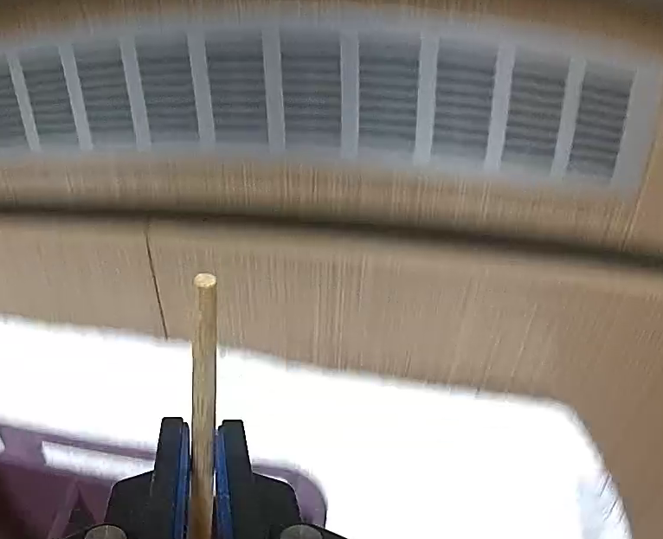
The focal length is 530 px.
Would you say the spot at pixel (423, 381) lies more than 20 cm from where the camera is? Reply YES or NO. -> YES.
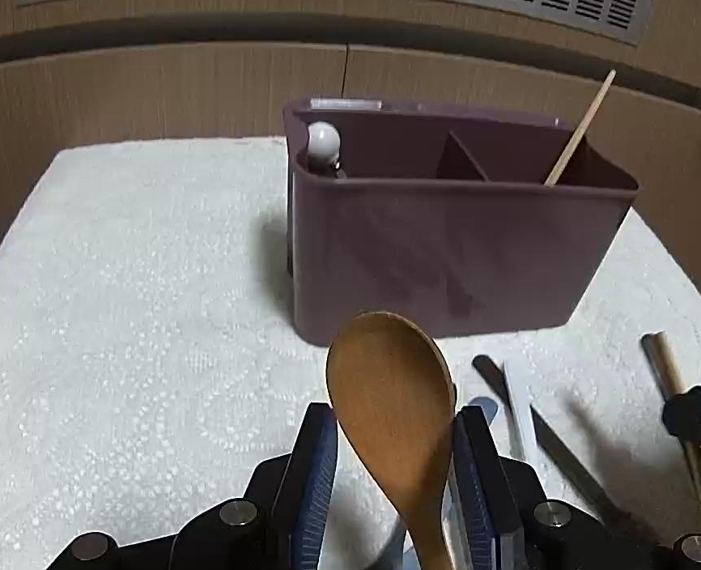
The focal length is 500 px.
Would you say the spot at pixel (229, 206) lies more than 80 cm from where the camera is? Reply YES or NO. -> NO.
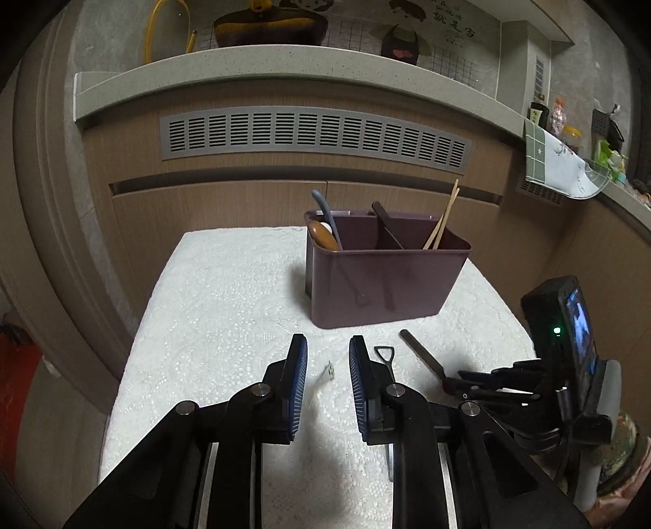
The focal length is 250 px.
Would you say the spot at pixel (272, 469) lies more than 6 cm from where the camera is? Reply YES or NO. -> YES.
